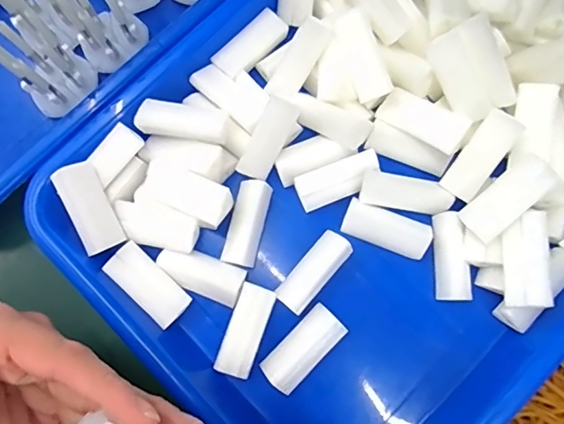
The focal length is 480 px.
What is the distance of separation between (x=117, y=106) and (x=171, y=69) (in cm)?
3.5

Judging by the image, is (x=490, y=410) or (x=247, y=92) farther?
(x=247, y=92)

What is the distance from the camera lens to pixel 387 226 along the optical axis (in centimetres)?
25.1

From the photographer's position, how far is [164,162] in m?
0.245

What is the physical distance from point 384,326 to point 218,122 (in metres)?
0.140

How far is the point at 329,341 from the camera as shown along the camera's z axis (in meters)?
0.241

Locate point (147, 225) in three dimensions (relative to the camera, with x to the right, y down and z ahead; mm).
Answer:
(-71, 7, 250)

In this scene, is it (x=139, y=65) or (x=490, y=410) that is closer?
(x=490, y=410)

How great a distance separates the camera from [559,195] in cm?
24.2

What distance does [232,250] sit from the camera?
256 mm

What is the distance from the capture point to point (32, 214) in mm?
246

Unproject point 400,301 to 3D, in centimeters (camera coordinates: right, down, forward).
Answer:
(6.3, 4.8, 25.3)

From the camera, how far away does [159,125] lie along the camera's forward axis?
0.246 m

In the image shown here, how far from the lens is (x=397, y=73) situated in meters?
0.251

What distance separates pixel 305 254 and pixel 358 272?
2.9 cm

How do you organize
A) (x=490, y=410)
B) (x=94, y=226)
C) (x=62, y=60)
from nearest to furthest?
1. (x=490, y=410)
2. (x=94, y=226)
3. (x=62, y=60)

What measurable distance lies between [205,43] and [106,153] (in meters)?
0.081

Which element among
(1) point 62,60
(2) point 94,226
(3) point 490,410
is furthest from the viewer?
(1) point 62,60

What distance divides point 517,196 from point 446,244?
0.042 metres

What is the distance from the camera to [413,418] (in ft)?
0.799

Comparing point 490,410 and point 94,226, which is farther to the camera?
point 94,226

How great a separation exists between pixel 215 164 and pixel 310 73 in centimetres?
7.2

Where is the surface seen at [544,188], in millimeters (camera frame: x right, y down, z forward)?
(121, -11, 220)
